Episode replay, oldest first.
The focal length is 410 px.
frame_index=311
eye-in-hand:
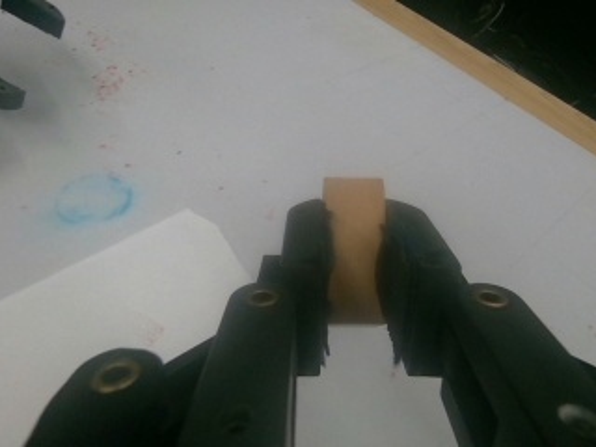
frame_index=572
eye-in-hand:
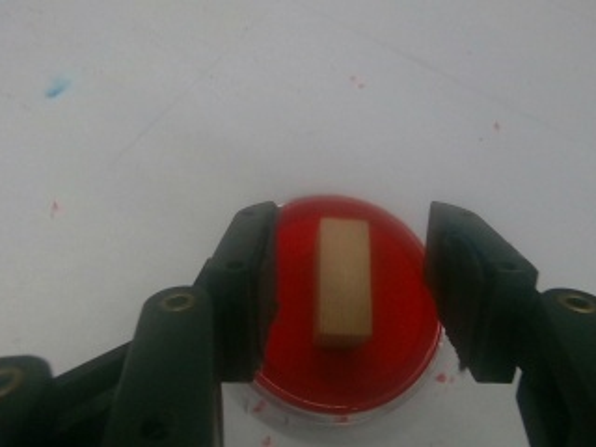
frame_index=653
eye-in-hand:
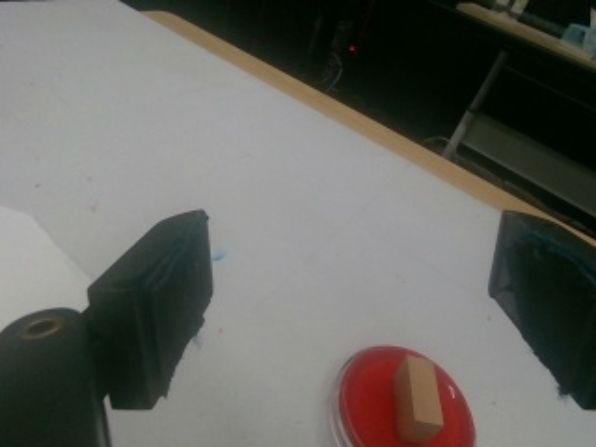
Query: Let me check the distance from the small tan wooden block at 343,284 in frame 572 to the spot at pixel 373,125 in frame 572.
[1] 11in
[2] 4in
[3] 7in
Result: [2] 4in
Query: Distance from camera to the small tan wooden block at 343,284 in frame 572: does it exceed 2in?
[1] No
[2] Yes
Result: [2] Yes
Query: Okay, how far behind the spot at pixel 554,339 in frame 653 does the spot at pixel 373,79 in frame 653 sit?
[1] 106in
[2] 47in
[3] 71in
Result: [3] 71in
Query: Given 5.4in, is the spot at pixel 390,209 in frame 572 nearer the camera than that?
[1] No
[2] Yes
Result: [1] No
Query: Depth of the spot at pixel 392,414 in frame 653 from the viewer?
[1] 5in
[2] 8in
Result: [2] 8in
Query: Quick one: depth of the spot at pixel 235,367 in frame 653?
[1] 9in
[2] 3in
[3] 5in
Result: [1] 9in
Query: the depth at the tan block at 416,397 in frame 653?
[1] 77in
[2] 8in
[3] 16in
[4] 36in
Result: [2] 8in
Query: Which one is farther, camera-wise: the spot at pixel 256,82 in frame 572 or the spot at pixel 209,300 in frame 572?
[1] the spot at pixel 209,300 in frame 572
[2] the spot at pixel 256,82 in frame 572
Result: [2] the spot at pixel 256,82 in frame 572
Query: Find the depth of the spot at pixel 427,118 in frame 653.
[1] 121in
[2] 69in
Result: [2] 69in
